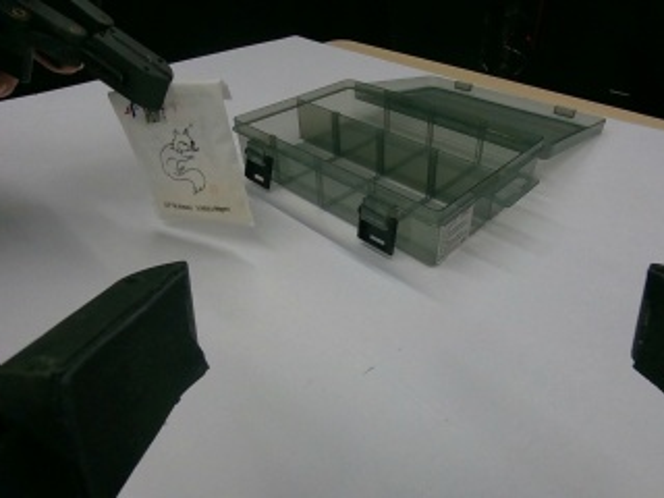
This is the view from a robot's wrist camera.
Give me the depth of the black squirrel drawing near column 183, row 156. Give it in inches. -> 11.0 inches
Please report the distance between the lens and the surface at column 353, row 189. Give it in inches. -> 10.9 inches
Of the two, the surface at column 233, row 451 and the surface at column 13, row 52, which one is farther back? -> The surface at column 13, row 52
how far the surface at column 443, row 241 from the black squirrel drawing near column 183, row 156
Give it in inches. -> 6.4 inches
